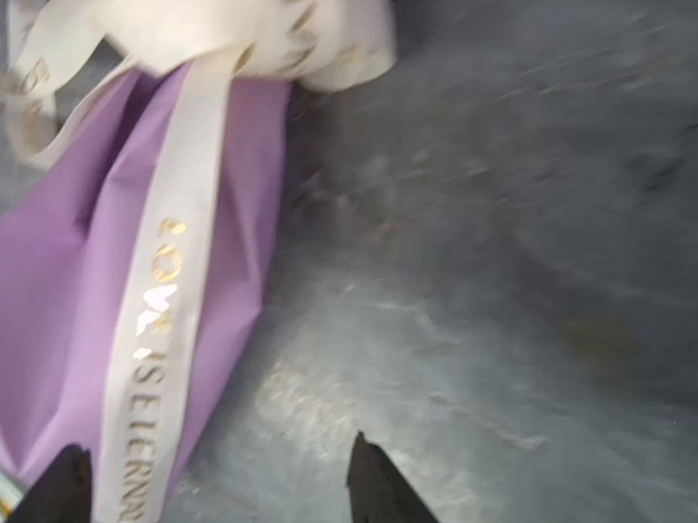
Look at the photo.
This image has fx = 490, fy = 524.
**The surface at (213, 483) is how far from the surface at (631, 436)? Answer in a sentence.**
Measured in 3D, the distance from the surface at (631, 436) to the surface at (213, 483) is 5.9 inches.

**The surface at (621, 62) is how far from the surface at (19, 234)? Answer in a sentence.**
Measured in 3D, the distance from the surface at (19, 234) to the surface at (621, 62) is 8.0 inches.

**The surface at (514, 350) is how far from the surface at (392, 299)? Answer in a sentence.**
Measured in 3D, the distance from the surface at (392, 299) to the surface at (514, 350) is 1.6 inches.

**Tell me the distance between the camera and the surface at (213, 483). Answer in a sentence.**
In camera coordinates, the surface at (213, 483) has a depth of 8.6 inches.

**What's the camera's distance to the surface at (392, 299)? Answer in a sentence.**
The distance from the camera to the surface at (392, 299) is 7.8 inches.

